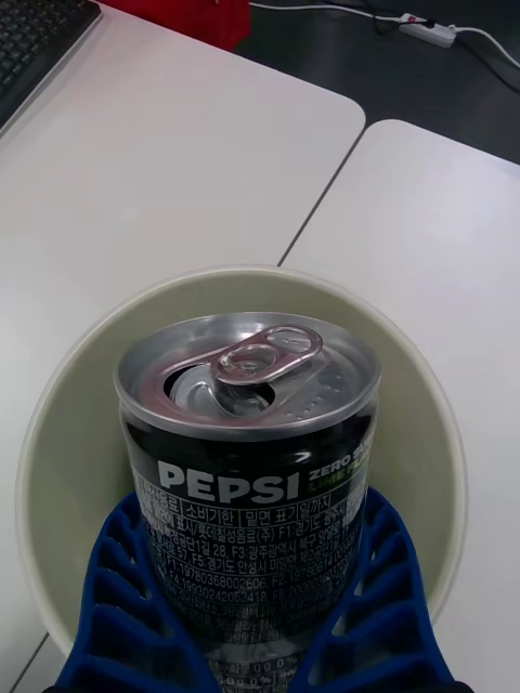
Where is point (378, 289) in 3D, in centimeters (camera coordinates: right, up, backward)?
(13.5, 6.7, -47.9)

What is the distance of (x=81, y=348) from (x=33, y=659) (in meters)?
0.325

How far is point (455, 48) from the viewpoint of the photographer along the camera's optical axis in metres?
1.726

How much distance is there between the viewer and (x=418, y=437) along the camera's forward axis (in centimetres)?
22.8

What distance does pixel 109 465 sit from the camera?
0.269 m

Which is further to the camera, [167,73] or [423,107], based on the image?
[423,107]

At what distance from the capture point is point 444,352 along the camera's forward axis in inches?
17.71

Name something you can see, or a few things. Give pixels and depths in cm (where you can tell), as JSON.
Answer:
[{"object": "green bin", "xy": [434, 434], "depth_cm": 21.2}, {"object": "can", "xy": [249, 455]}]

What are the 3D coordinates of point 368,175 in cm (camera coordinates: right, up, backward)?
(13.9, 21.8, -53.4)

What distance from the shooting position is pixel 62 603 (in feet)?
0.602

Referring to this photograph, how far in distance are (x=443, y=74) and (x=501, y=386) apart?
1.756 m

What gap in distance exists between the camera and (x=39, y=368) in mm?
454

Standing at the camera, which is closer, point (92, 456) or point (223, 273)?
point (223, 273)

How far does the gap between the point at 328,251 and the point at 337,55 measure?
1679mm

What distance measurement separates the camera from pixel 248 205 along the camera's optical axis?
520 mm

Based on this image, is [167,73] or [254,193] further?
[167,73]

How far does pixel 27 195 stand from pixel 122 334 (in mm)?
409

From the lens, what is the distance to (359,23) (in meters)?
1.802
